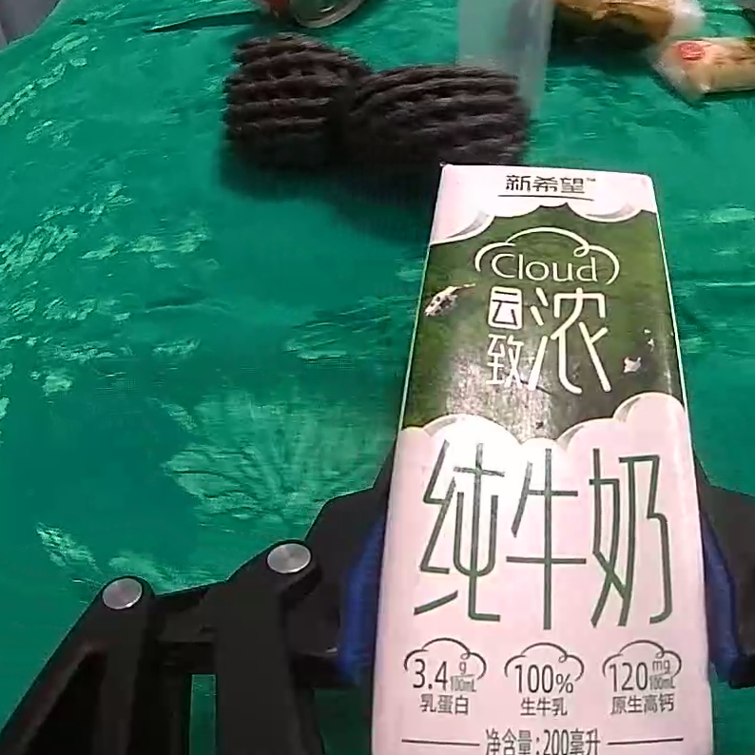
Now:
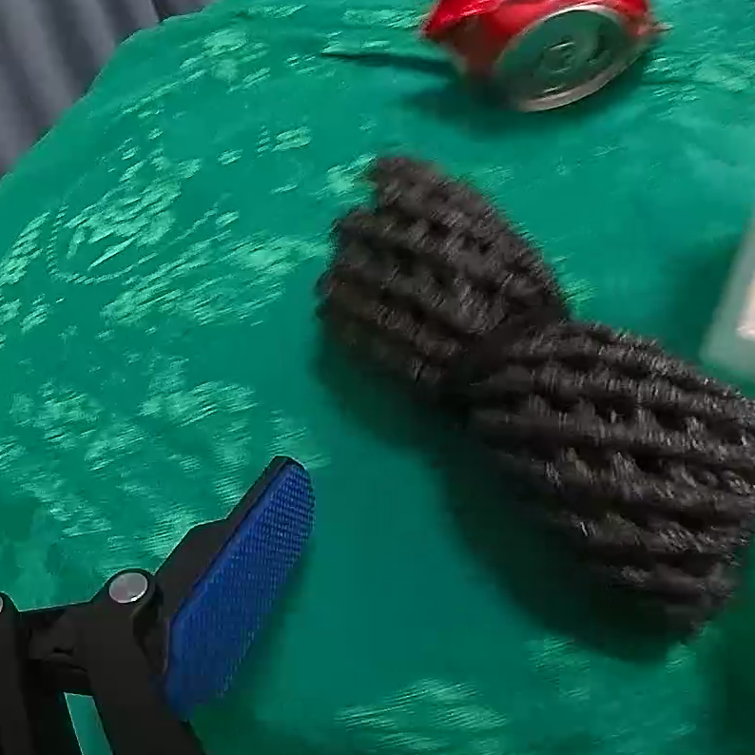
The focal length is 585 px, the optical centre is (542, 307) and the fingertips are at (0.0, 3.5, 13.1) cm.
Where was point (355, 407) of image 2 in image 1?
[258, 190]
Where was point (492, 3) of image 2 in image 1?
out of view
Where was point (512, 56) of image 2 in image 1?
out of view
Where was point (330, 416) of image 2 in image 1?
[242, 202]
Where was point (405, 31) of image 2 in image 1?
[212, 3]
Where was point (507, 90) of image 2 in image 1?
[297, 16]
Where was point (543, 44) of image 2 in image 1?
out of view
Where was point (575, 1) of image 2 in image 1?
out of view
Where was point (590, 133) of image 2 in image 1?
[360, 29]
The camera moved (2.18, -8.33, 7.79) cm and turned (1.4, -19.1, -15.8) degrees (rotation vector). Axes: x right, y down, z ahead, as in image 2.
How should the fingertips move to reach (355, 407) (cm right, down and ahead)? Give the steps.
Same point in image 1: (258, 190)
Lens distortion: too large to triangulate
Depth ≈ 14.0 cm
Right of the camera ≈ -4.7 cm
Down from the camera ≈ 2.5 cm
Offset = (right, down, depth) - fingertips = (-4.7, 2.5, 14.0) - (0.0, 3.5, 13.1) = (-4.7, -1.0, 0.9) cm
Between the fingers? maybe
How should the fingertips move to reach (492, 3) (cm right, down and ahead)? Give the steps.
Same point in image 1: out of view, so can't triangulate
Depth ≈ 18.7 cm
Right of the camera ≈ -1.8 cm
Down from the camera ≈ -10.8 cm
Offset = (right, down, depth) - fingertips = (-1.8, -10.8, 18.7) - (0.0, 3.5, 13.1) = (-1.8, -14.3, 5.6) cm
Between the fingers? no
